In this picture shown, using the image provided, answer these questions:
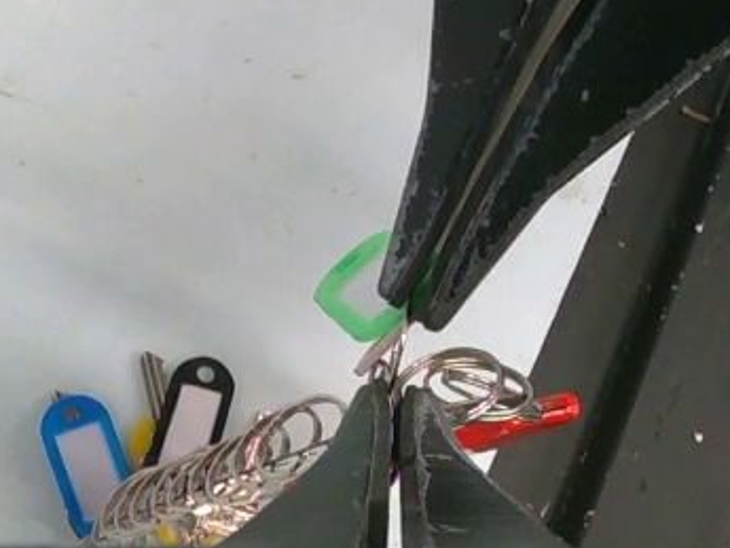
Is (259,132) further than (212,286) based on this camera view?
Yes

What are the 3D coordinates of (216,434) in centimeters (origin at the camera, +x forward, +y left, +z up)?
(28.6, 5.1, -5.6)

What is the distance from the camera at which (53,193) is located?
0.989 ft

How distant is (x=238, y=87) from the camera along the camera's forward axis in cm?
32.8

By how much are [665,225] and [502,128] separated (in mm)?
281

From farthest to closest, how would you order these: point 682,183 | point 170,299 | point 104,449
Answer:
point 682,183 > point 170,299 > point 104,449

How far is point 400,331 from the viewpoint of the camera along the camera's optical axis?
0.143 metres

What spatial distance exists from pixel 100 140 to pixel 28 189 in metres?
0.031

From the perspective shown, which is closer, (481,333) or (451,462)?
(451,462)

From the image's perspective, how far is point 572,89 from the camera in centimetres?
9.6

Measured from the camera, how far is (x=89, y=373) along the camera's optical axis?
285mm

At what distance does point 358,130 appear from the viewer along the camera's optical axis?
0.334 m

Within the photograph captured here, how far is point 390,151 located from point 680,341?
0.142 metres

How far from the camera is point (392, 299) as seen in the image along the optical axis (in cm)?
13.4

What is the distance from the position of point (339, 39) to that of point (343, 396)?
0.147 m

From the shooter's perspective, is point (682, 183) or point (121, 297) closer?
point (121, 297)

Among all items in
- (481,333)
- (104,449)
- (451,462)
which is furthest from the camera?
(481,333)

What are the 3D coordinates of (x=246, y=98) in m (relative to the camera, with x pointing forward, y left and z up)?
(0.327, 0.046, 0.068)

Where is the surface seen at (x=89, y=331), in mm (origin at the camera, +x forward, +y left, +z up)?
(290, 95, -20)

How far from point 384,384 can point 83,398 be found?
16.7 centimetres

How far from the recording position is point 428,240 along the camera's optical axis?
0.404ft

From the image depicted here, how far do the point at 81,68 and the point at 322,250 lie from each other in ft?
0.371

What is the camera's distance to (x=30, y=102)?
1.016 ft
